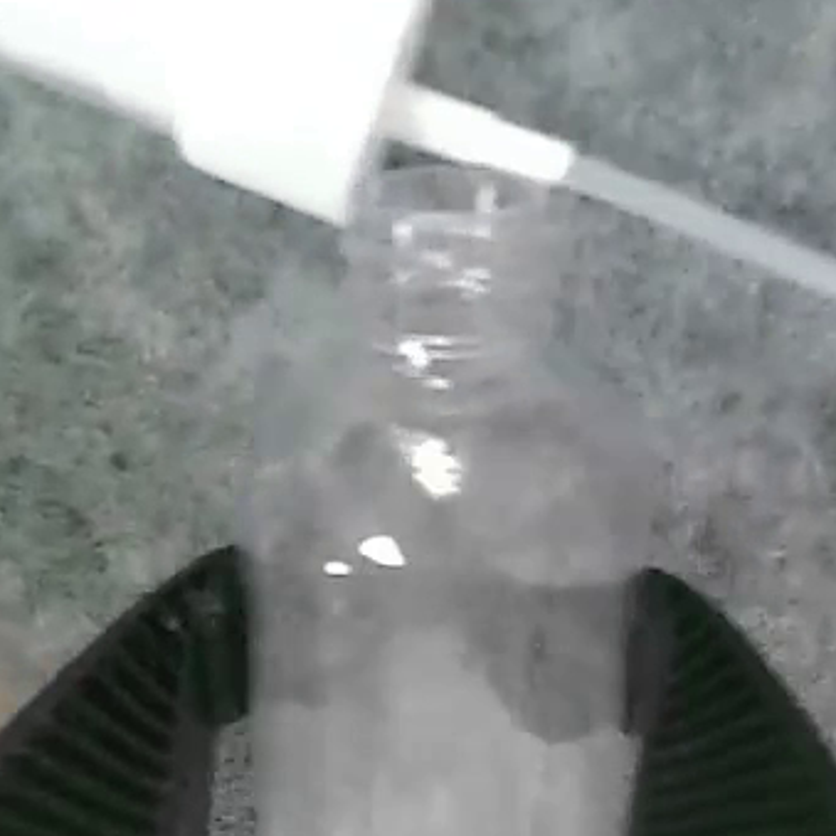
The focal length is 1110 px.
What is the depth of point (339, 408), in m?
0.121
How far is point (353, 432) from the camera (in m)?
0.120
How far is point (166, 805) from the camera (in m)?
0.097
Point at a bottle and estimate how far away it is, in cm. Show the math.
Pixel: (452, 509)
Edges: (252, 586), (630, 586)
Apparent size = 630 - 252 = 378 px
Actual size ≈ 4.2 cm
Distance from the camera = focal length × actual size / apparent size = 1110 × 4.2 / 378 = 12.3 cm
